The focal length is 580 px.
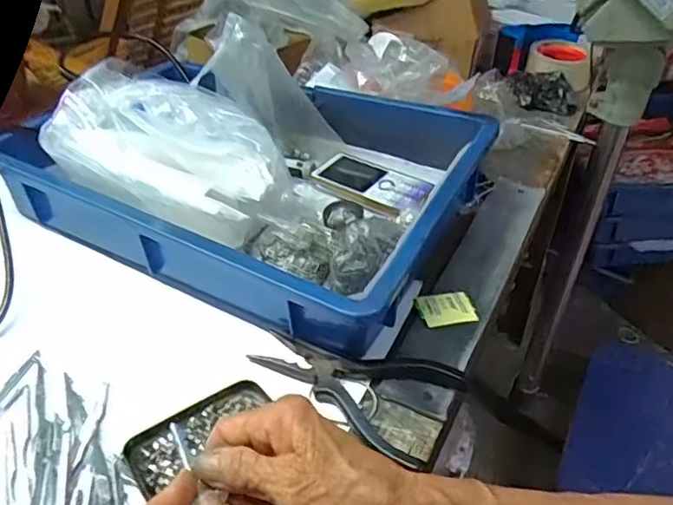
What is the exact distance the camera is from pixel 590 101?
0.803m

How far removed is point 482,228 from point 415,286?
0.442 ft

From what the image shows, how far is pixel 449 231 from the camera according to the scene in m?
0.577

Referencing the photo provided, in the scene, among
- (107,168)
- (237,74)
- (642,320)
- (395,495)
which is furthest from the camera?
(642,320)

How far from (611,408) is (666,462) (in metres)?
0.118

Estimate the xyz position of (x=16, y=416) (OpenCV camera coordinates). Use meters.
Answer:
(-0.220, 0.113, 0.395)

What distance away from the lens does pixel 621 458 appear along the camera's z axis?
0.985 m

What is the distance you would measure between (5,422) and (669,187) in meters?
1.171

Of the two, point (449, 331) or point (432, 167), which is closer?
point (449, 331)

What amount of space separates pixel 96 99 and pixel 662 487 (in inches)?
40.57

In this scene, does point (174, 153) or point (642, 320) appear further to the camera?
point (642, 320)

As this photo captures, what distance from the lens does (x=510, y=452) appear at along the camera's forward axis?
1177 millimetres

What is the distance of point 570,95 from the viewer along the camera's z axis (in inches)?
33.37

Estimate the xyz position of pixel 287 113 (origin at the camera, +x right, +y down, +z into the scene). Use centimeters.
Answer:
(-5.4, -15.2, 63.0)

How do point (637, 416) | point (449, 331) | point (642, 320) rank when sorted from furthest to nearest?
point (642, 320), point (637, 416), point (449, 331)

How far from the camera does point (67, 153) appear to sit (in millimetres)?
500

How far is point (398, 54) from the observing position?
25.98 inches

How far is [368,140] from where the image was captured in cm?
67.3

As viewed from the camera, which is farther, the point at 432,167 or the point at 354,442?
the point at 432,167

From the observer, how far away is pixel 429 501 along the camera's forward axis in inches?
10.63

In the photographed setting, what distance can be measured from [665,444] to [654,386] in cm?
12.6

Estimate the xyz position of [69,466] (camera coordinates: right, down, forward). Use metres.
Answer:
(-0.165, 0.132, 0.357)

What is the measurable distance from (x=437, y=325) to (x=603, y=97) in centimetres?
49.6
